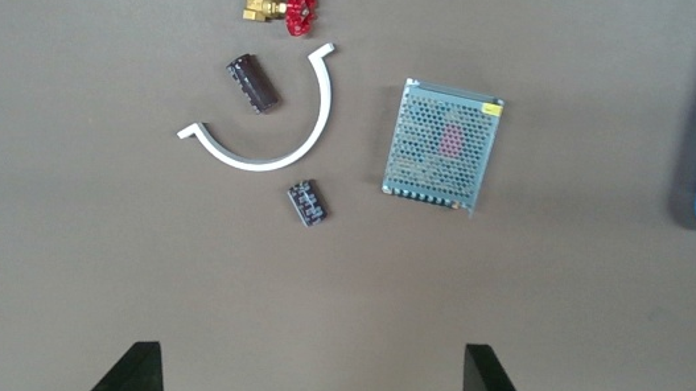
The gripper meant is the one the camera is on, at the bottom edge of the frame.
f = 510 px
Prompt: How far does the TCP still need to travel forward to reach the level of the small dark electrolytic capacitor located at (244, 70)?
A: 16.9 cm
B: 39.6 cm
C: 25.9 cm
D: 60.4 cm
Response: B

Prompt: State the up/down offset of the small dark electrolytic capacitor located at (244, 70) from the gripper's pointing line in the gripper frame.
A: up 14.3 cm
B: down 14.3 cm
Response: A

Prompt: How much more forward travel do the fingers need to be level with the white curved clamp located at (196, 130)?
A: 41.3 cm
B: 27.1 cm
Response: A

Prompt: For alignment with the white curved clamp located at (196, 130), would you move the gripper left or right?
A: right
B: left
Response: B

